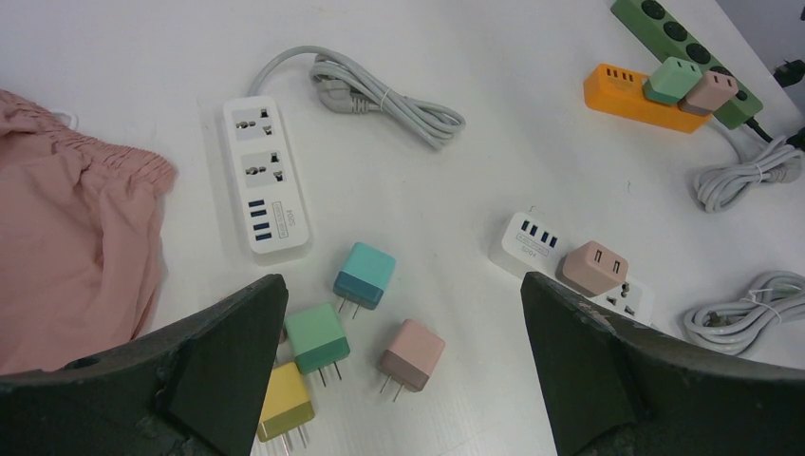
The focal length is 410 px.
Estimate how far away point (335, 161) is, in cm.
41.2
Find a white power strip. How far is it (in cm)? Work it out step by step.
Pixel: (272, 203)
Edges: (236, 185), (295, 172)
Size in the image = √((295 − 236)² + (185 − 172)²) = 60 px
Real size ≈ 5.0 cm
Depth = focal length × real size / size in the image = 410 × 5.0 / 60 = 34.2 cm
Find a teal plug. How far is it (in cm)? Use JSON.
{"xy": [672, 81], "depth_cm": 47.2}
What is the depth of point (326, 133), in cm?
42.4
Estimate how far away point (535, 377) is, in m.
0.367
